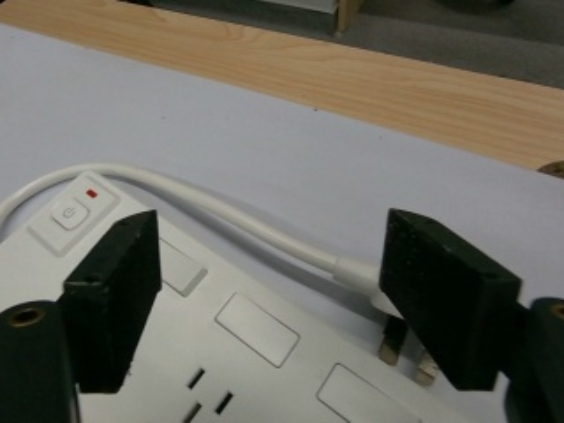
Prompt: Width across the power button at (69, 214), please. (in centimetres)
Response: 1.3 cm

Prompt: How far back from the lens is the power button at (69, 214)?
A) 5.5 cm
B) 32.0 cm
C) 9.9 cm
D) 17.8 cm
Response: D

